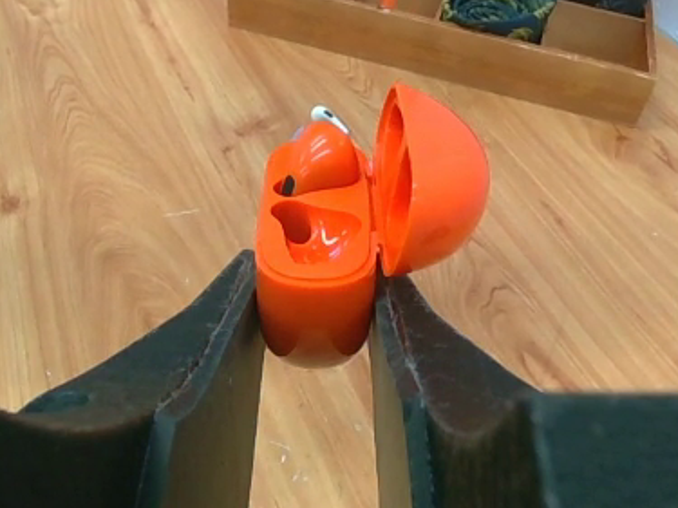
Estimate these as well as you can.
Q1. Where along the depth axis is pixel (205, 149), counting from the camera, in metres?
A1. 0.48

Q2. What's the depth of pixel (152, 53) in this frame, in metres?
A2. 0.55

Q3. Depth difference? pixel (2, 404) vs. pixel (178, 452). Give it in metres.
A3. 0.28

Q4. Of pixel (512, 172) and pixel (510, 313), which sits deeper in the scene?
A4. pixel (512, 172)

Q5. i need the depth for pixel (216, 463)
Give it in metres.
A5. 0.09

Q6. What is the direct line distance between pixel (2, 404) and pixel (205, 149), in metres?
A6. 0.21

